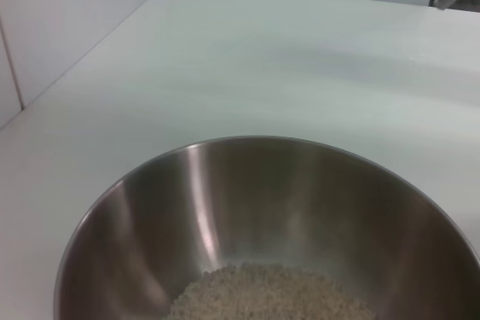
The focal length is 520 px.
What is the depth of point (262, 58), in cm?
63.2
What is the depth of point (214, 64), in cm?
62.3
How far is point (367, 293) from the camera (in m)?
0.342
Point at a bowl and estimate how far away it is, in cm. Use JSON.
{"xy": [211, 205], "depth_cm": 36.1}
